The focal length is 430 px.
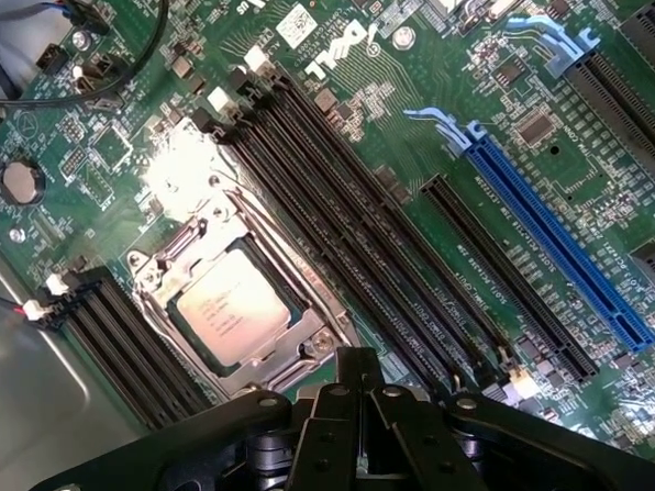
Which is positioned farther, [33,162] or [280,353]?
[33,162]

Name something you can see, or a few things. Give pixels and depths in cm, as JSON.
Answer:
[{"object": "green motherboard", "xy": [407, 136], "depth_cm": 16.3}, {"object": "cpu", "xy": [232, 308], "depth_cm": 18.3}]

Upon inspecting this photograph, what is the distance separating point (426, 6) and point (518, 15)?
3.1 cm

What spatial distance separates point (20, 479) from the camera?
0.546ft

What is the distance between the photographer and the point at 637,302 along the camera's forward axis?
15.3 centimetres

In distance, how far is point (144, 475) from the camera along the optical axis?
76mm

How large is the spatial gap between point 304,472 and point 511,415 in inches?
2.03

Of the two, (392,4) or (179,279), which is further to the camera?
(179,279)

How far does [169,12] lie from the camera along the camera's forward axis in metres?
0.178

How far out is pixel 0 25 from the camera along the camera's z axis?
215 mm

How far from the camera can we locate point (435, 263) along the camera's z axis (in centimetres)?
16.3

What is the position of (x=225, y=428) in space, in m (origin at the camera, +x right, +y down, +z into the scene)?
(-0.022, 0.040, 0.092)

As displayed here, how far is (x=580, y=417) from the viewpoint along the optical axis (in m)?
0.163

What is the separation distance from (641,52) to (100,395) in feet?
0.876

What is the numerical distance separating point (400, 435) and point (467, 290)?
0.089 m

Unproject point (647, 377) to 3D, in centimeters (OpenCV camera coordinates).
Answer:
(11.5, 4.8, 15.6)

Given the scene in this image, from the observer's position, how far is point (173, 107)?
0.604ft
